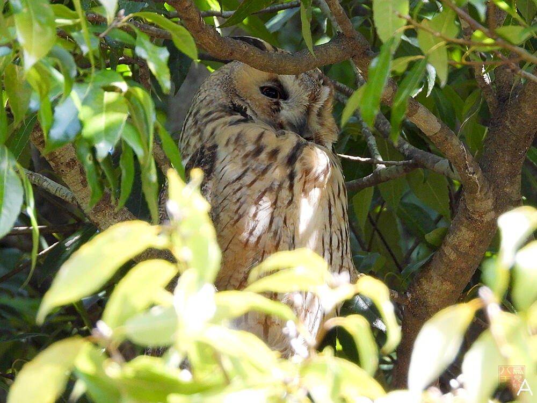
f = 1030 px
measured depth of the sunlit leaf at (98, 263)	74.6 cm.
measured depth of point (512, 346)	74.4 cm.
measured depth of point (231, 52)	110.3 cm.
